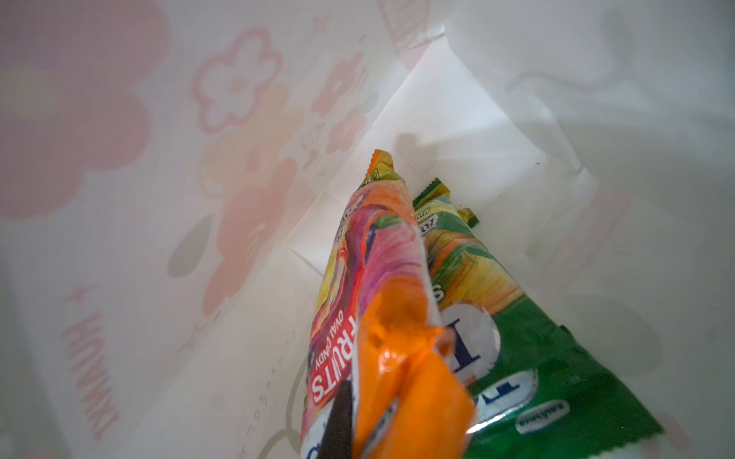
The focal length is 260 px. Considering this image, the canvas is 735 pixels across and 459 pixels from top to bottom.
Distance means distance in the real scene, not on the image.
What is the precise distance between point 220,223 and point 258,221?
3.5 cm

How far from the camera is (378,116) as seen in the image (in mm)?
194

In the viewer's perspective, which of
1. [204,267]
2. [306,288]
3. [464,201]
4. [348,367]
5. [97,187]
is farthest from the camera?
[306,288]

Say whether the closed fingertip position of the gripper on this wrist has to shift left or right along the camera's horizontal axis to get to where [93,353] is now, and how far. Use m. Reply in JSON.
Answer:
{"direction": "left", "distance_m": 0.085}

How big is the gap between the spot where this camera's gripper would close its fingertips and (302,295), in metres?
0.15

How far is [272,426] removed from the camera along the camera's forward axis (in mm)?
155

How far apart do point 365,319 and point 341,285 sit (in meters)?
0.03

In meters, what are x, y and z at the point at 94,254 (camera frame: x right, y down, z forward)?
(-0.072, 0.002, 0.071)

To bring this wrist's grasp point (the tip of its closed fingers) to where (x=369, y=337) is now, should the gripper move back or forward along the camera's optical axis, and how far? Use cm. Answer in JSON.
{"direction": "back", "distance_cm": 1.9}

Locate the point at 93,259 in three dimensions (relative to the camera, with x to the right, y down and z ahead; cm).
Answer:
(-7.3, 0.3, 7.2)

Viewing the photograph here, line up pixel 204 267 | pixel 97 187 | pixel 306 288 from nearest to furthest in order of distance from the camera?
pixel 97 187, pixel 204 267, pixel 306 288

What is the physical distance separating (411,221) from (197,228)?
0.09 metres

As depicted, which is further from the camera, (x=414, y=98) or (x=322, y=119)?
(x=414, y=98)

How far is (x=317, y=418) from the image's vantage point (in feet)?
0.33

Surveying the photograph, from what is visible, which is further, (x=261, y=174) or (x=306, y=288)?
(x=306, y=288)

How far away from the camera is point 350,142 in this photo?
0.19 metres

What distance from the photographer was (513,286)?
5.42 inches

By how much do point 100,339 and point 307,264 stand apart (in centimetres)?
17.2

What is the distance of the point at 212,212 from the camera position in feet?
0.35

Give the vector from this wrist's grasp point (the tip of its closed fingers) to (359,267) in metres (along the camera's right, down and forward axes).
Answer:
(0.003, -0.042, 0.009)

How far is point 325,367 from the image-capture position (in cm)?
10.6

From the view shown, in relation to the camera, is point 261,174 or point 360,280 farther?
point 261,174

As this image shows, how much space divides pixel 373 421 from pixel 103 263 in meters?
0.09

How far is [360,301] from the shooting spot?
3.64 inches

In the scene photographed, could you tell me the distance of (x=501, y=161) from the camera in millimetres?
200

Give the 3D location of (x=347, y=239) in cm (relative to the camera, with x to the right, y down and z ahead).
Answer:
(-0.3, -0.3, 12.0)
